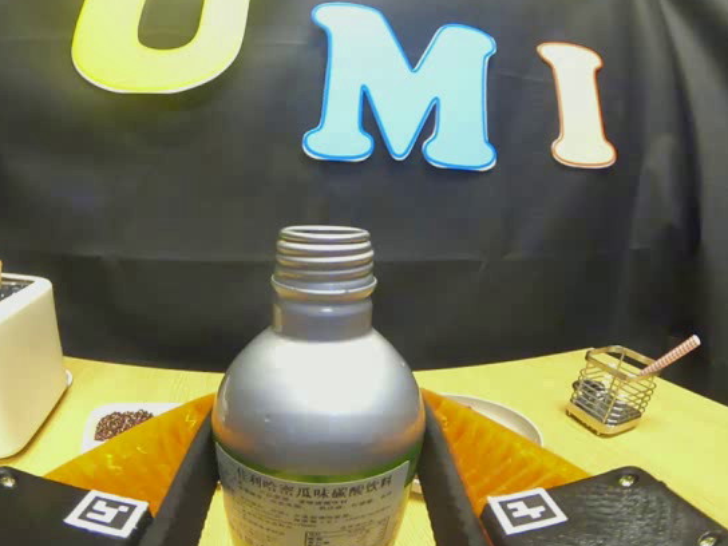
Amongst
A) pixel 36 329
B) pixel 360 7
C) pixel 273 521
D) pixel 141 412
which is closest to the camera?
pixel 273 521

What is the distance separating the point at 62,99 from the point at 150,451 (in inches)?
23.79

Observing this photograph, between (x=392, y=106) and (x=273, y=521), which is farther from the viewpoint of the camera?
(x=392, y=106)

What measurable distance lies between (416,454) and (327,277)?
66mm

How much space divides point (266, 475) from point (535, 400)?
51.2 centimetres

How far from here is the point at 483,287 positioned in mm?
709

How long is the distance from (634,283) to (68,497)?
39.94 inches

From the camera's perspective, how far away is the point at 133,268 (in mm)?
543

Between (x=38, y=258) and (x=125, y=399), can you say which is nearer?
(x=125, y=399)

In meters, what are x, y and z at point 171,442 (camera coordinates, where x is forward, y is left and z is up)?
(0.109, 0.053, -0.057)

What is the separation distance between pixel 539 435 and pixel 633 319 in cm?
62.7

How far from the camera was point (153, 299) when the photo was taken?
22.03 inches

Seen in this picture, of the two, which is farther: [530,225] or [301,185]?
[530,225]

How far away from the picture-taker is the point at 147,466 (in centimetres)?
9.4

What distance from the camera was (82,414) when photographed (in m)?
0.375

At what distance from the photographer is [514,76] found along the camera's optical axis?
677 mm

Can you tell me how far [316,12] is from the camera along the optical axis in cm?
55.2

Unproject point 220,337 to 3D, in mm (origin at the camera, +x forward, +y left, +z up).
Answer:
(597, 202, -110)

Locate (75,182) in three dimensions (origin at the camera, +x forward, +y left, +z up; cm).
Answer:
(49.4, 39.2, 13.2)

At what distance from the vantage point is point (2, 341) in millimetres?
266

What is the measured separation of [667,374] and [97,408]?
0.975 metres

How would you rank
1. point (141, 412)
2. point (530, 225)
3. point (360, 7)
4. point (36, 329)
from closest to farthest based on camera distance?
point (36, 329), point (141, 412), point (360, 7), point (530, 225)

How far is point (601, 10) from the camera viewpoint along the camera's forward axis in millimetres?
737
